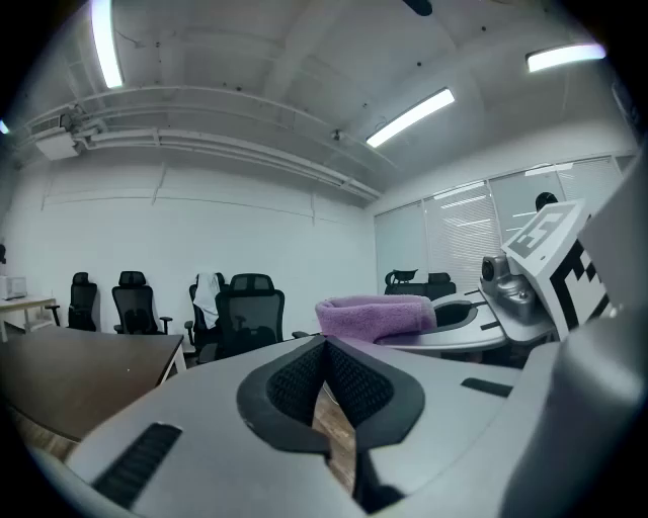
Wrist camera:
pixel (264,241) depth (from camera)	2145 millimetres
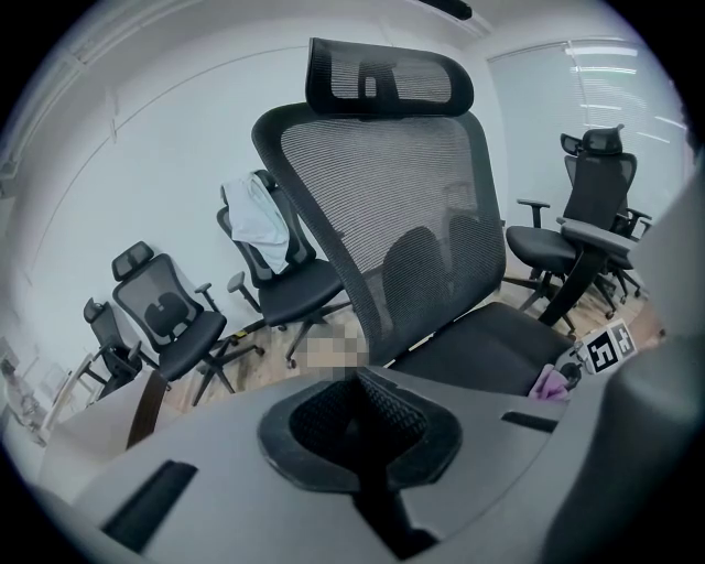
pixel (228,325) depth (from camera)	1238 millimetres
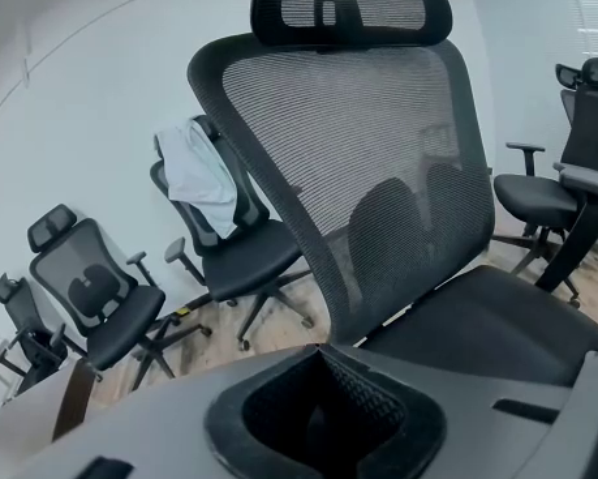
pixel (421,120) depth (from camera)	270 millimetres
